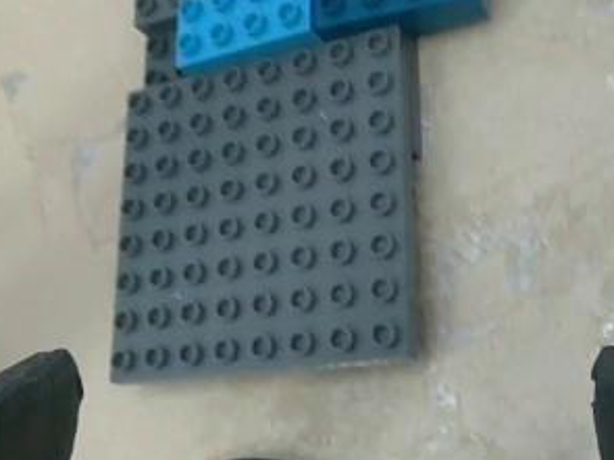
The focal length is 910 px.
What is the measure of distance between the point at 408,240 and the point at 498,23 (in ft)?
0.313

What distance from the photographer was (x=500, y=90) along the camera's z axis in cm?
33.9

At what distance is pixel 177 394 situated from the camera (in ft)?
1.211

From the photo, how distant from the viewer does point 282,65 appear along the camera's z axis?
365mm

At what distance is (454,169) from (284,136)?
0.068 meters

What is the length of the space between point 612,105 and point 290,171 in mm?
120

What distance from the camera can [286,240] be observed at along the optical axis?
1.117ft

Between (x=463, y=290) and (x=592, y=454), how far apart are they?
73mm

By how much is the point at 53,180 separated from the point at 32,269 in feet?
0.144

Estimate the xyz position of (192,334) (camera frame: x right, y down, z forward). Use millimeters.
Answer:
(-44, 40, 348)

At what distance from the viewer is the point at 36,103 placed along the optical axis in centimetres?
45.5

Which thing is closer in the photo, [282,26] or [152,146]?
[282,26]

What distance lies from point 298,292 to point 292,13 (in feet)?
0.353

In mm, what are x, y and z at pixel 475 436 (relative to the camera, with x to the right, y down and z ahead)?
(58, 71, 308)

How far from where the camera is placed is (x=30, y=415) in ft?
0.415

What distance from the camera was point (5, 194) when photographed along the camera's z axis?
0.447 m

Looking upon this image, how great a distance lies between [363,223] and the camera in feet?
1.073

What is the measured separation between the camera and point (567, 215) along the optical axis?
0.315m

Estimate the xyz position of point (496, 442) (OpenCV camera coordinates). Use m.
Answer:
(0.065, 0.073, 0.304)
